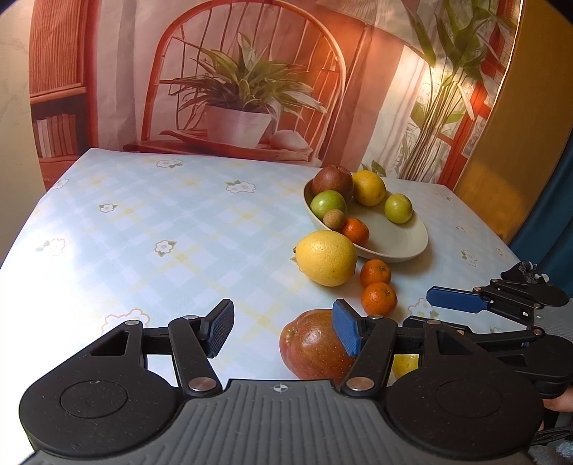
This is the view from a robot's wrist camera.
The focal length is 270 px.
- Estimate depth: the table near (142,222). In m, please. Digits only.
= 0.290
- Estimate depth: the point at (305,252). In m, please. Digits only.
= 0.254
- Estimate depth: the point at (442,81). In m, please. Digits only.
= 0.504
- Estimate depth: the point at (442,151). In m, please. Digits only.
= 0.651
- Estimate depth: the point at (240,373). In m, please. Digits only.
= 0.188
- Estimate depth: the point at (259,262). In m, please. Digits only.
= 0.284
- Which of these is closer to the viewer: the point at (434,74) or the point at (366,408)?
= point at (366,408)
